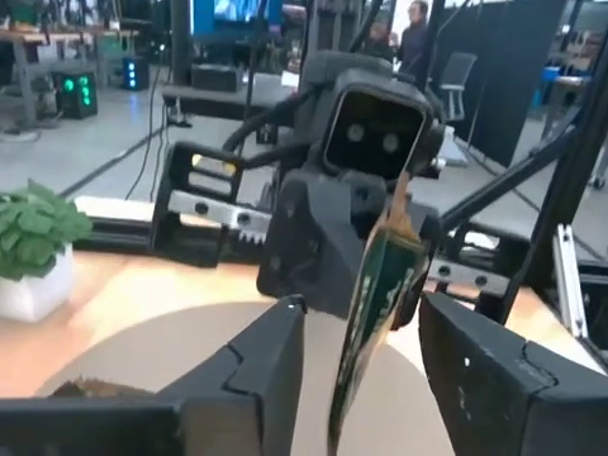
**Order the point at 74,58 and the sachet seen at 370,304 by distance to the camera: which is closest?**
The sachet seen at 370,304.

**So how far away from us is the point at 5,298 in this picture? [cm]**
About 40.2 centimetres.

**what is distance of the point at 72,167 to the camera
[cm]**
About 310.7 centimetres.

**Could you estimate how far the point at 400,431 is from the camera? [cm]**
About 35.2 centimetres.

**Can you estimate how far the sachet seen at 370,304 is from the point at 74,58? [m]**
About 5.309 metres.

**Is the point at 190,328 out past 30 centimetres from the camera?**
Yes.

